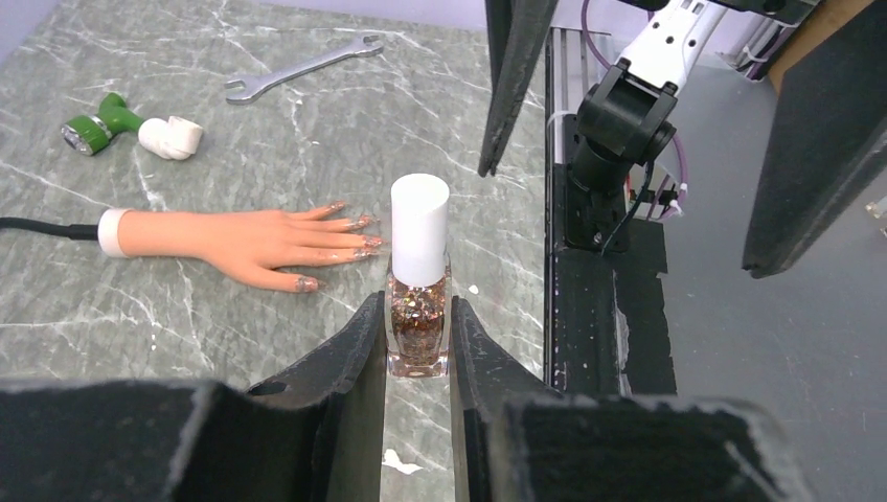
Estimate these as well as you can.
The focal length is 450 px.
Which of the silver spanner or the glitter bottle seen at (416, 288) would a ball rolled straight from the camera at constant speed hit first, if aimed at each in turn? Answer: the glitter bottle
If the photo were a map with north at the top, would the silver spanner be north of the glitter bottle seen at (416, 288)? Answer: yes
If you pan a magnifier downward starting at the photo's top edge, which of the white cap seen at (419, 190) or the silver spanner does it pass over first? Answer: the silver spanner
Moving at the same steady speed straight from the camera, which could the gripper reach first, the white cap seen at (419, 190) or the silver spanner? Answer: the white cap
